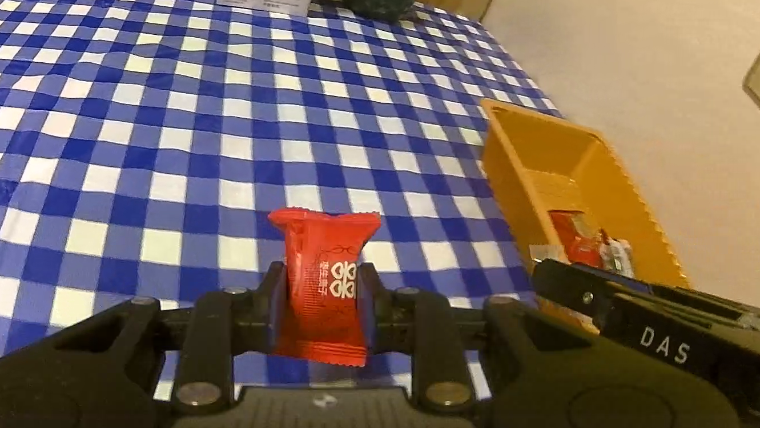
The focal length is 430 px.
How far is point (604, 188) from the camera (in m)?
0.450
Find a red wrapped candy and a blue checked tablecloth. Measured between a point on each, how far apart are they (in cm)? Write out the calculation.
Red wrapped candy: pixel (322, 275), depth ≈ 15.2 cm
Blue checked tablecloth: pixel (165, 127), depth ≈ 37.0 cm
Gap across the image ≈ 16.3 cm
Depth gap = 37.0 - 15.2 = 21.8 cm
Straight-line distance = √(gap across the image² + depth gap²) = √(16.3² + 21.8²) = 27.2 cm
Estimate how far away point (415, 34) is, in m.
0.671
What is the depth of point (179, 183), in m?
0.330
